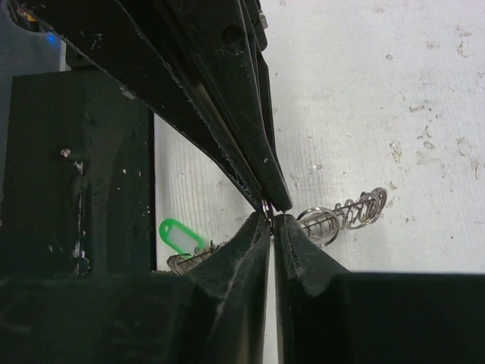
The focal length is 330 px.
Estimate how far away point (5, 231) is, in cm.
28.8
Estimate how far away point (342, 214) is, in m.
0.289
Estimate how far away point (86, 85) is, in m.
0.320
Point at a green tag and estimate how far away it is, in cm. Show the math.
Location: (178, 235)
Edges: (160, 223), (194, 249)
Apparent size = √((194 - 160)² + (249 - 223)²) = 43 px
Actual size ≈ 3.8 cm
Distance = focal length × actual size / apparent size = 330 × 3.8 / 43 = 29.2 cm
